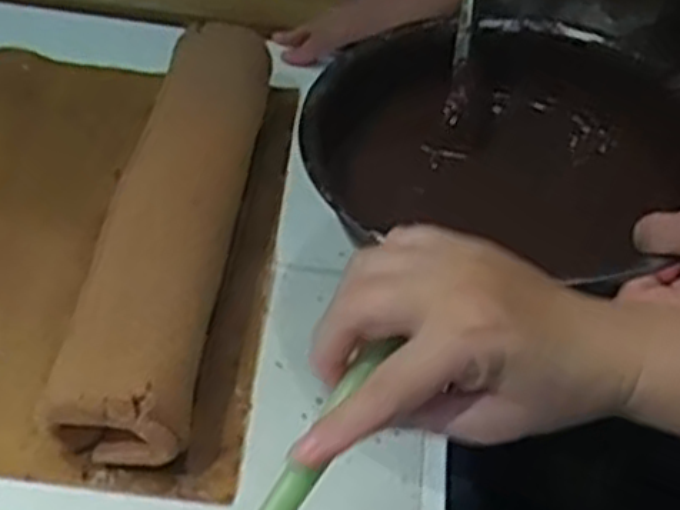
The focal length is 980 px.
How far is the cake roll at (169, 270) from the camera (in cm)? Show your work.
Edge pixels: (209, 22), (108, 464)
Real size ≈ 30.8 cm
Size in pixels = √((209 − 108)² + (464 − 22)²) = 453 px
Distance from the camera = focal length × real size ÷ size in pixels = 980 × 30.8 ÷ 453 = 66.6 cm
